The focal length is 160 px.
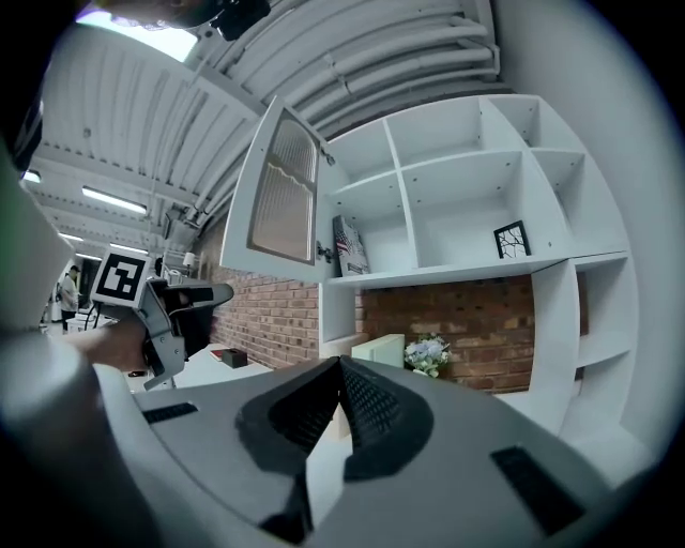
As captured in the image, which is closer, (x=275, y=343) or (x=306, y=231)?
(x=306, y=231)

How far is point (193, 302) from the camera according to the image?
6.46 inches

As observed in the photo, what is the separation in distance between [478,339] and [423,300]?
269 mm

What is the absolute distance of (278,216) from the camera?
0.38m

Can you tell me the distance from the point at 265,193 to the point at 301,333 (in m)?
0.77

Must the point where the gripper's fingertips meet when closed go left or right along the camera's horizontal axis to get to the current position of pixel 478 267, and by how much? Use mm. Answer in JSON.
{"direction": "right", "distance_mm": 307}

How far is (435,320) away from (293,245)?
1.893 feet

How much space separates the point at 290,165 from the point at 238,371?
1.16 metres

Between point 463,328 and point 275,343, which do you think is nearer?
point 463,328

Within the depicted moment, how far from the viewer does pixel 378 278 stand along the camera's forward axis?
420mm

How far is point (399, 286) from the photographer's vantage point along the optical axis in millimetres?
625

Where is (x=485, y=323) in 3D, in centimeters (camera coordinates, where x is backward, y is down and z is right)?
(-47.4, 17.9, 53.4)

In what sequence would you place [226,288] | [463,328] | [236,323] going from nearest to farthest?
[226,288] → [463,328] → [236,323]

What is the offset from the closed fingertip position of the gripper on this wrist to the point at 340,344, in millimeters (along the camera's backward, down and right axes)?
(-362, 154, 2)

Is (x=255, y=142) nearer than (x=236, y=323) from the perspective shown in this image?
Yes

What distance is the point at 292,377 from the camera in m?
0.08

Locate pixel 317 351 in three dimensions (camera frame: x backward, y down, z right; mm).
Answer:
(-821, 410, -136)

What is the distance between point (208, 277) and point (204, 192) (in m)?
1.16

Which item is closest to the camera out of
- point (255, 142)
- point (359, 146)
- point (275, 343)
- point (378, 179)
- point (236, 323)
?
point (255, 142)

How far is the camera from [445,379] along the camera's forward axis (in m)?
0.51

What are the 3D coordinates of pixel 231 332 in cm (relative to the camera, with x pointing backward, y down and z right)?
(-132.8, 54.2, -106.3)

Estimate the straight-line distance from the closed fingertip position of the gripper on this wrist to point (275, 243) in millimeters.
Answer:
328

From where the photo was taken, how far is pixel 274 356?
0.98m

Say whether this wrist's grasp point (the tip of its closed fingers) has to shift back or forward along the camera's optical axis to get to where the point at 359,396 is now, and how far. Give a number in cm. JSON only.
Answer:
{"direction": "back", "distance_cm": 2.5}

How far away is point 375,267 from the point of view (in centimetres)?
66.5

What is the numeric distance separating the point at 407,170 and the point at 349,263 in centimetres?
34.6

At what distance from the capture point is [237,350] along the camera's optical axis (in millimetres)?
993
